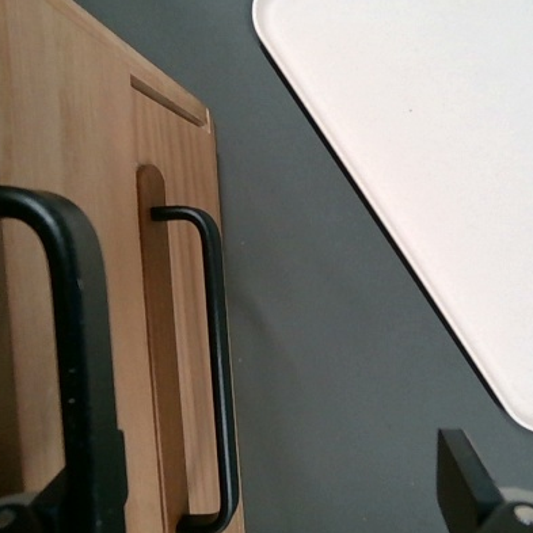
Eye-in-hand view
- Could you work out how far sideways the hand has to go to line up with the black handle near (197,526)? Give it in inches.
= 1.9 left
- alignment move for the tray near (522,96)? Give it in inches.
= 6.1 right, 5.4 up
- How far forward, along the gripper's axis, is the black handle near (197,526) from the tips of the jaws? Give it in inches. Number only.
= 3.7
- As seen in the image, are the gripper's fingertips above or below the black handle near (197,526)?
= above
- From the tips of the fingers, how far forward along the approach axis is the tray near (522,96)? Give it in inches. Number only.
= 8.7
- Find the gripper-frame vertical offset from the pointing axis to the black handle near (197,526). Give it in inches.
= 3.7 down
